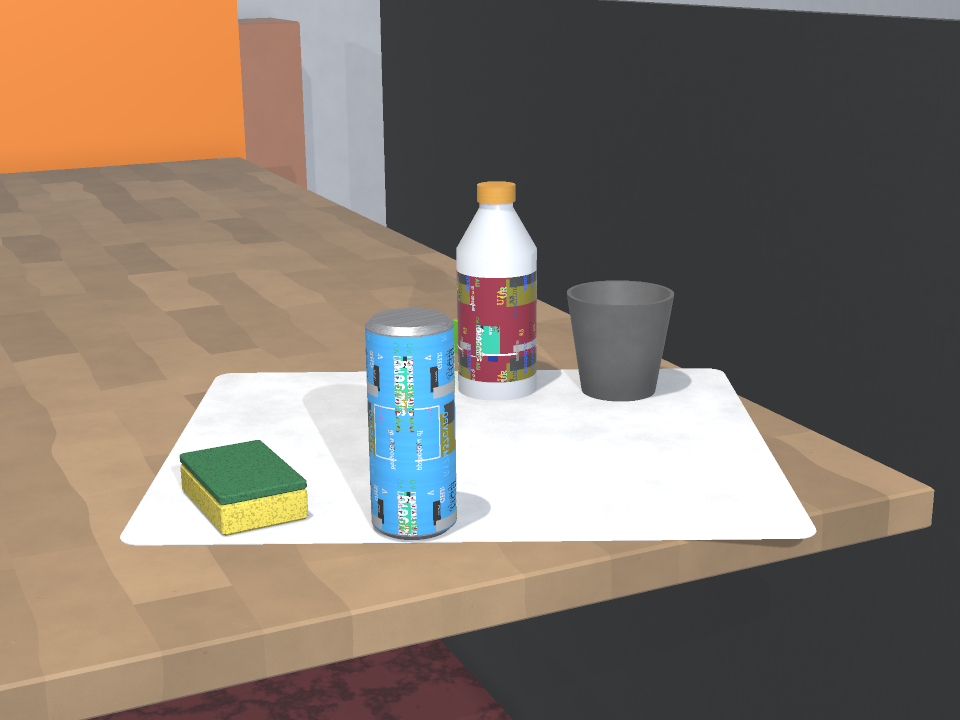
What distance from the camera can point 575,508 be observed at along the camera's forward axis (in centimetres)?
87.9

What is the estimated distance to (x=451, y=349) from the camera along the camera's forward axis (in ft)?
2.67

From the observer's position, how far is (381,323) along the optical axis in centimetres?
80.4

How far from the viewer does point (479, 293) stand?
3.504 feet

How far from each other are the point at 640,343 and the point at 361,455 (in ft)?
0.79

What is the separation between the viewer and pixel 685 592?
1.75m

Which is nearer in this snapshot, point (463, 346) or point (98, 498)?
point (98, 498)

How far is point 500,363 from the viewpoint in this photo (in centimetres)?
108.1

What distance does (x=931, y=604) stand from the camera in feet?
4.38

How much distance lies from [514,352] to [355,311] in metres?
0.32

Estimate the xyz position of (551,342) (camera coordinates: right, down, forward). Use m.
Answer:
(0.065, -0.016, 1.252)

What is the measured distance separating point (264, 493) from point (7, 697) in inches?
8.44

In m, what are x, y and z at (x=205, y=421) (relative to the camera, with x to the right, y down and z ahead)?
(-0.210, 0.047, 1.048)

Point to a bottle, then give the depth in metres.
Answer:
(496, 300), 1.067 metres

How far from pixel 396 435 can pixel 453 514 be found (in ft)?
0.22

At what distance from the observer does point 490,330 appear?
1.07 meters

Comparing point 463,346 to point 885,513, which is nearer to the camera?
point 885,513

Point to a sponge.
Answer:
[243, 487]

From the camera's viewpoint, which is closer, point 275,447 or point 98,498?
point 98,498
